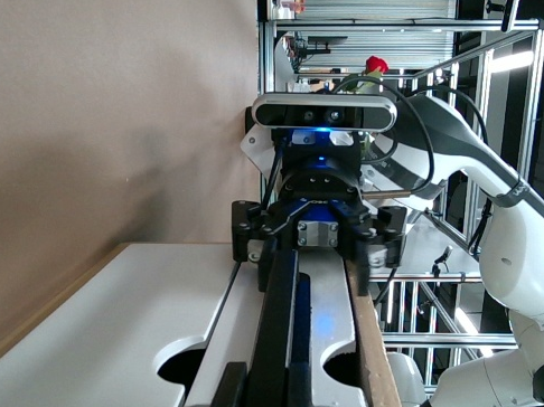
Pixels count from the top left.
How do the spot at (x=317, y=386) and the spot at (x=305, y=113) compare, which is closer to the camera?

The spot at (x=317, y=386)

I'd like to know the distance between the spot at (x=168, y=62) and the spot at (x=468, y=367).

0.70 m

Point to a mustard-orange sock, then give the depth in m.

I can't see the mustard-orange sock here.

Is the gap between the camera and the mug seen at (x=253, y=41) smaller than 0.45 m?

I don't see the mug anywhere in the frame.

